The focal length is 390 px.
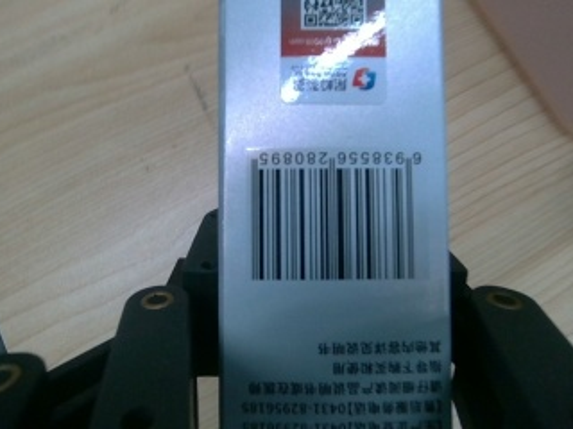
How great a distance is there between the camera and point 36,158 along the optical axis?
20.8 cm

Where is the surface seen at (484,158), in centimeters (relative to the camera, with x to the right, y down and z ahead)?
(10.4, -3.0, 20.9)

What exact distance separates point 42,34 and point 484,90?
9.95 inches

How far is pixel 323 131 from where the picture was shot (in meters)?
0.072

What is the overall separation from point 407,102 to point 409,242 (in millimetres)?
26

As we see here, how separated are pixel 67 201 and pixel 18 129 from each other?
0.052m

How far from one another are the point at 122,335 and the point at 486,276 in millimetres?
187

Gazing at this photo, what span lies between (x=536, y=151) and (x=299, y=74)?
0.189 metres

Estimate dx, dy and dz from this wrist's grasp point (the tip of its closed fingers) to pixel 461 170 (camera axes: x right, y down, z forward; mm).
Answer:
(88, -31, 94)

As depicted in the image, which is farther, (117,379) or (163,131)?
(163,131)

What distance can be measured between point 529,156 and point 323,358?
0.193 meters

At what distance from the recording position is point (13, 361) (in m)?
0.059

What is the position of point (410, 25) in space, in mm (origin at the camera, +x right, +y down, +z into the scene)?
(23, -35, 73)

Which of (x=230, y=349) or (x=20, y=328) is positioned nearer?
(x=230, y=349)

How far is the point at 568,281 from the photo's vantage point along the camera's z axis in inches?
7.87

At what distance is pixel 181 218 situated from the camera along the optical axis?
8.00 inches

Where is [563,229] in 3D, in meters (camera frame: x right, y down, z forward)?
(0.140, 0.008, 0.204)

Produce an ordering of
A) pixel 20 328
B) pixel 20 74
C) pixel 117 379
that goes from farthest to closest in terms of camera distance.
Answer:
pixel 20 74, pixel 20 328, pixel 117 379

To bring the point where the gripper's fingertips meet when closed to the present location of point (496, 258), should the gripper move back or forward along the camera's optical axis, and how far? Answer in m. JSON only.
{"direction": "forward", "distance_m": 0.087}

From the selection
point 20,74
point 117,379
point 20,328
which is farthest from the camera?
point 20,74

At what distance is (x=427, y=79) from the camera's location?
73 millimetres

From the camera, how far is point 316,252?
0.230 feet

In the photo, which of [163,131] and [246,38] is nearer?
[246,38]

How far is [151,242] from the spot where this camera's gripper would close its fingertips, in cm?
11.5

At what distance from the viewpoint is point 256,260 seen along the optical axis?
7.0 centimetres

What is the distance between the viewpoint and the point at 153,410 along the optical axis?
4.9 centimetres

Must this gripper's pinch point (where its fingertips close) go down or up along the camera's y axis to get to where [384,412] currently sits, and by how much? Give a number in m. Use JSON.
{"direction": "down", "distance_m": 0.027}
